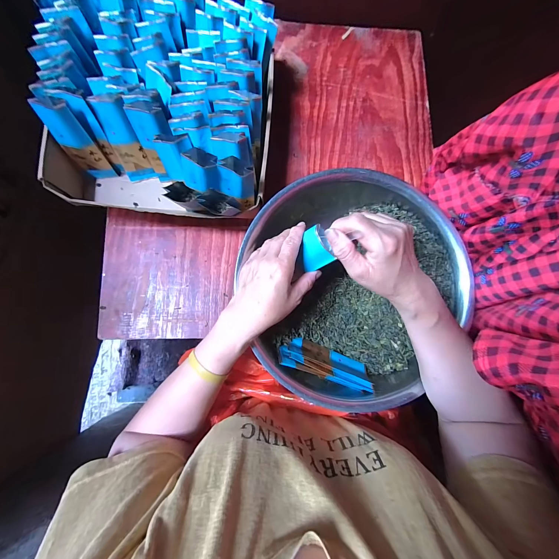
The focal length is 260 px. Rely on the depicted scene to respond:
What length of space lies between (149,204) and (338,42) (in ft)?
1.632

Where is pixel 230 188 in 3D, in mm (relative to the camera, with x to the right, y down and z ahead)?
(-72, -134, 382)

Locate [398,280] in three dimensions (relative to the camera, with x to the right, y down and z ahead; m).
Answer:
(0.127, 0.001, 0.277)

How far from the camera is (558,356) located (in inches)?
9.42

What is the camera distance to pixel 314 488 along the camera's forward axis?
234 millimetres

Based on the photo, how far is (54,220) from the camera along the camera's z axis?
0.564m

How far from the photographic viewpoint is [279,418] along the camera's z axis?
36.4cm

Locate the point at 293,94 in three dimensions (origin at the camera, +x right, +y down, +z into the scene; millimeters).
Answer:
(28, -360, 502)

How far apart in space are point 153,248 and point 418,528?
1.585 ft

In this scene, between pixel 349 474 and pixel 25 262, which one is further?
pixel 25 262

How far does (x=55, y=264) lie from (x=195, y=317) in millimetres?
388

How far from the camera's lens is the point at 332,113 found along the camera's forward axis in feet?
1.664

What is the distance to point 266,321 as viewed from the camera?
308 mm

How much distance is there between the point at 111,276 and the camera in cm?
43.1

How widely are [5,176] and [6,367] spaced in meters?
0.342

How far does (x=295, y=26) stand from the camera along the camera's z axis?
1.695 feet

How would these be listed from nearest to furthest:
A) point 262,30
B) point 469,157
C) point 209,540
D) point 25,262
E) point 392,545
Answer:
point 209,540 < point 392,545 < point 469,157 < point 262,30 < point 25,262

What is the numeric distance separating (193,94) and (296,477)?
0.494 m

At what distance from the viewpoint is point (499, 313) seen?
0.357 meters

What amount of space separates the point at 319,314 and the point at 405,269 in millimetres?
172

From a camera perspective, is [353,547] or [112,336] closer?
[353,547]

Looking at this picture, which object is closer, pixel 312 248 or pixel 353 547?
pixel 353 547

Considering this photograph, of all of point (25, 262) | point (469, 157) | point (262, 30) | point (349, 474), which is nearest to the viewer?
point (349, 474)
